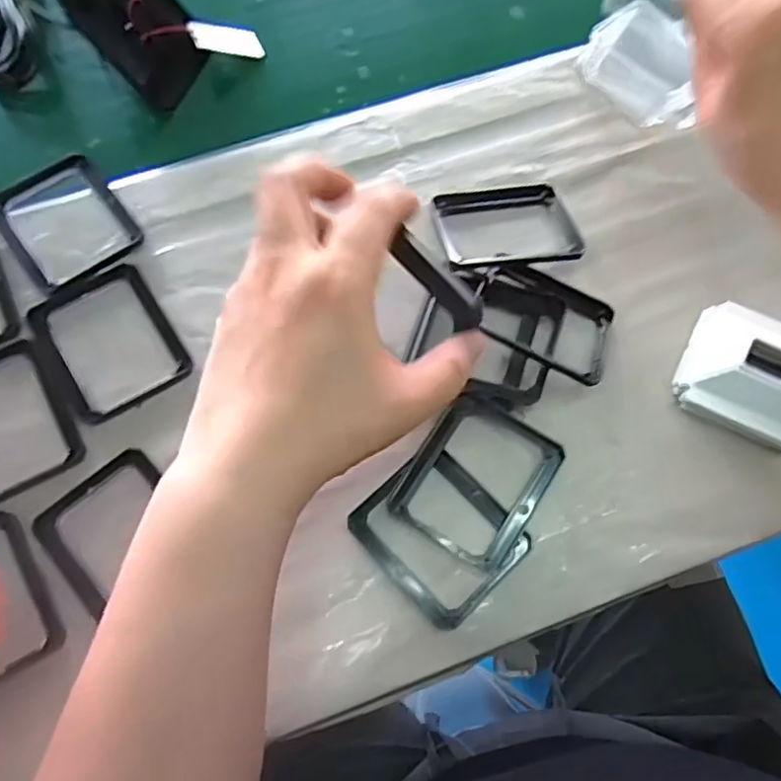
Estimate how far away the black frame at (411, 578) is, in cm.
32.1
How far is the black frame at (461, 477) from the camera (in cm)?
32.5
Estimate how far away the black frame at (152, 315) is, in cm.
34.4
